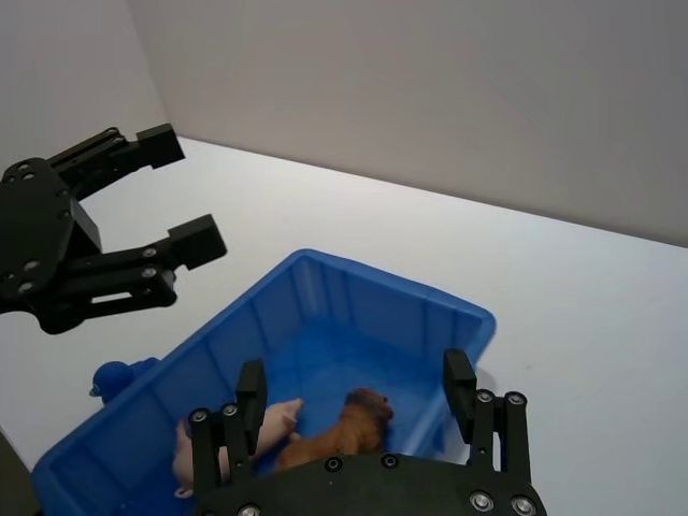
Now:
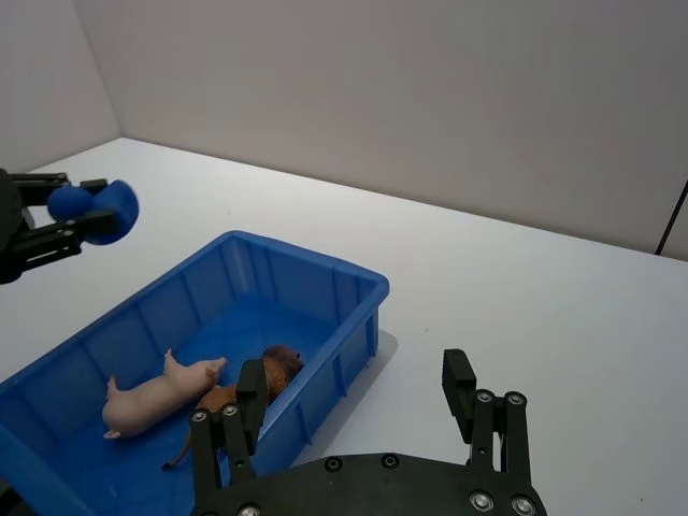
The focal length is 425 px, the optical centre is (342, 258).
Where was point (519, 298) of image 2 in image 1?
[640, 329]
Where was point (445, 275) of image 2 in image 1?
[543, 298]
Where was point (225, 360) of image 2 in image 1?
[301, 402]
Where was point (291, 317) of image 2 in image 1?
[370, 347]
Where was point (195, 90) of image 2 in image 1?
[249, 86]
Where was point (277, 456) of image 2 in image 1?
out of view
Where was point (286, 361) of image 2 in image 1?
[374, 410]
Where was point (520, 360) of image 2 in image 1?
[655, 413]
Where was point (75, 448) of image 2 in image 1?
[144, 501]
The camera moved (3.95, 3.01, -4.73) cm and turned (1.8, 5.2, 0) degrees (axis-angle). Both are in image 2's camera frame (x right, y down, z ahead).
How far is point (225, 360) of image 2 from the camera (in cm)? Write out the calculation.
In image 1: (301, 402)
Lens distortion: small
Corrected for the turn = (301, 402) rotated by (-1.8, -5.2, 0) degrees = (261, 419)
Shift in y = 419 - 360 = 59 px
Pixels from centre = 419 - 258 = 161 px
Depth = (focal length × move down - pixels from centre × move ahead) / shift = (425 × 3.01 - 161 × (-4.73)) / 59 = (1279.25 - (-761.53)) / 59 = 2040.78 / 59 = 34.6 cm
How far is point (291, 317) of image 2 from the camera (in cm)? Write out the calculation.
In image 1: (370, 347)
Lens distortion: small
Corrected for the turn = (370, 347) rotated by (-1.8, -5.2, 0) degrees = (331, 361)
Shift in y = 361 - 317 = 44 px
Pixels from centre = 361 - 258 = 103 px
Depth = (focal length × move down - pixels from centre × move ahead) / shift = (425 × 3.01 - 103 × (-4.73)) / 44 = (1279.25 - (-487.19)) / 44 = 1766.44 / 44 = 40.1 cm
